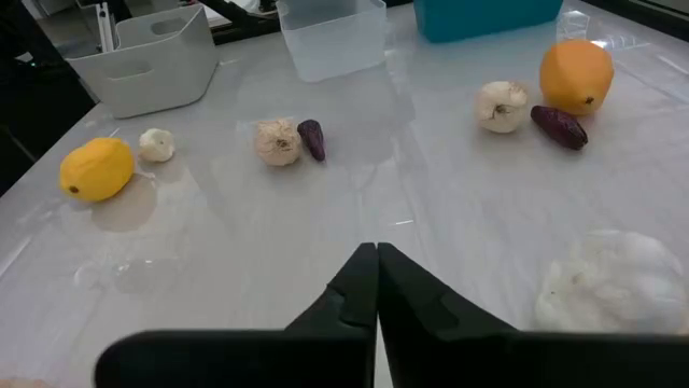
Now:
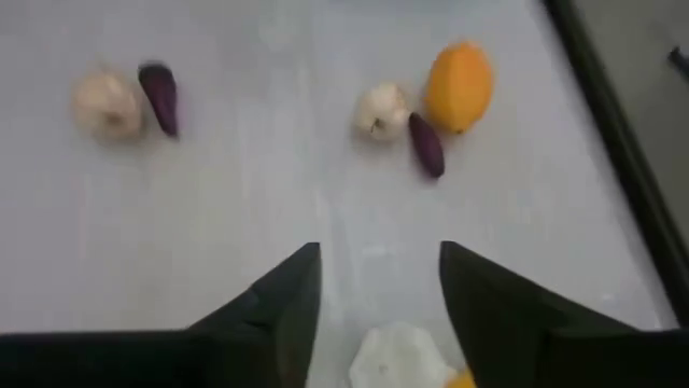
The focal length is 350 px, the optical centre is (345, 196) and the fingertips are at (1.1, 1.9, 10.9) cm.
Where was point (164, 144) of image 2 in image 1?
[315, 168]
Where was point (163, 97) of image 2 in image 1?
[313, 133]
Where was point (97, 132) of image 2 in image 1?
[269, 162]
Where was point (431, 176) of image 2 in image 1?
[572, 149]
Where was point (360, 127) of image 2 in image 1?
[482, 123]
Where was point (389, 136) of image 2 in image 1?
[513, 122]
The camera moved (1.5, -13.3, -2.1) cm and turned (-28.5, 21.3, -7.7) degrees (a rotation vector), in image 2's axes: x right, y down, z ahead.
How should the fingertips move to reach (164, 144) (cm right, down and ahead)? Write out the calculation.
Same point in image 1: (315, 168)
Lens distortion: small
Without the rotation = (315, 168) rotated by (28.5, -21.3, 7.7) degrees = (168, -68)
Parallax in y = -68 - 144 = -212 px
Pixels from centre = -68 - 196 = -264 px
Depth = (focal length · move down - pixels from centre · move ahead) / parallax = (350 · (-13.3) - (-264) · (-2.1)) / (-212) = (-4655 - 554.4) / (-212) = -5209.4 / (-212) = 24.6 cm
Right of the camera ≈ -12.9 cm
Down from the camera ≈ -3.6 cm
From the fingertips = (right, down, depth) - fingertips = (-12.9, -3.6, 24.6) - (1.1, 1.9, 10.9) = (-14.0, -5.5, 13.7) cm
Between the fingers? no
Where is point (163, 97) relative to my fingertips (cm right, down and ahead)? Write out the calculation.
Same point in image 1: (313, 133)
Lens distortion: small
Without the rotation = (313, 133) rotated by (28.5, -21.3, 7.7) degrees = (165, -129)
Parallax in y = -129 - 97 = -226 px
Pixels from centre = -129 - 196 = -325 px
Depth = (focal length · move down - pixels from centre · move ahead) / parallax = (350 · (-13.3) - (-325) · (-2.1)) / (-226) = (-4655 - 682.5) / (-226) = -5337.5 / (-226) = 23.6 cm
Right of the camera = (x - centre x) · depth / focal length = (163 - 345) · 23.6 / 350 = -12.3 cm
Down from the camera = (y - centre y) · depth / focal length = (97 - 196) · 23.6 / 350 = -6.7 cm
From the fingertips = (right, down, depth) - fingertips = (-12.3, -6.7, 23.6) - (1.1, 1.9, 10.9) = (-13.4, -8.6, 12.7) cm
Between the fingers? no
